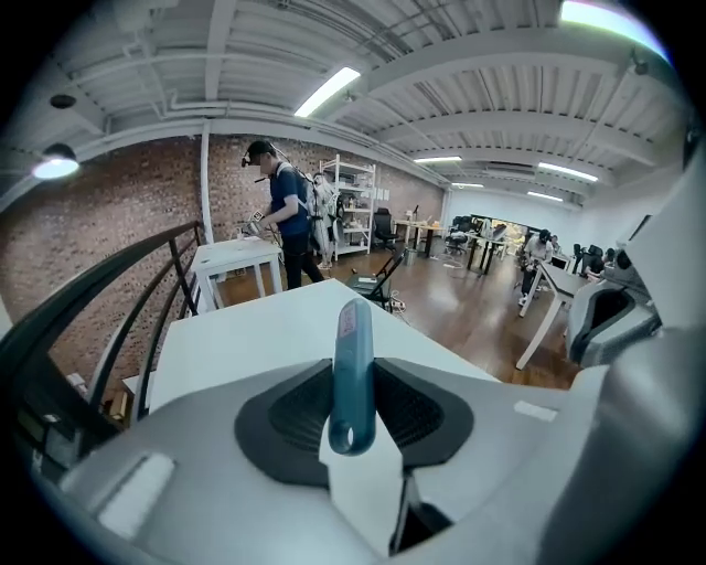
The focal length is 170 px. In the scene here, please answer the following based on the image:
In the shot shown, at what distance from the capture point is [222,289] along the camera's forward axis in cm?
201.5

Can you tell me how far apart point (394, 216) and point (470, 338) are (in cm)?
437.6

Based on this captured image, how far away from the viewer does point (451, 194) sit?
224.98 inches

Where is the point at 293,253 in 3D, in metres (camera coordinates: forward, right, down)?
(1.432, -0.537, -0.239)

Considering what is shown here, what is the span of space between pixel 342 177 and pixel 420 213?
12.969 ft

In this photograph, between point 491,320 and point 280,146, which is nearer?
point 491,320

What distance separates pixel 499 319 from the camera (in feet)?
5.534

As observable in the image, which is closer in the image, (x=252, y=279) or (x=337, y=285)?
(x=337, y=285)

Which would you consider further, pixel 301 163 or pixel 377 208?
pixel 377 208

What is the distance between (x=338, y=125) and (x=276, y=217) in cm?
264.8

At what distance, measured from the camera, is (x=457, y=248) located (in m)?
4.896

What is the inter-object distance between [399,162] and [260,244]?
492.6 centimetres

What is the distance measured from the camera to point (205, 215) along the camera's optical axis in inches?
74.70

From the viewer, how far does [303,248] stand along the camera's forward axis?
147.7 cm

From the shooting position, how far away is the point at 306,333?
1.278ft

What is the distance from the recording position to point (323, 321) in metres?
0.435

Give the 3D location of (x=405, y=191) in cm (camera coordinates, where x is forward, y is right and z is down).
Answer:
(492.7, 167.1, -288.3)

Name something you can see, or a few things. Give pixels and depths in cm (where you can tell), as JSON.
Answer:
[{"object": "standing person", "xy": [286, 220], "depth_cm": 127.8}, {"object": "knife", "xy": [351, 375]}]
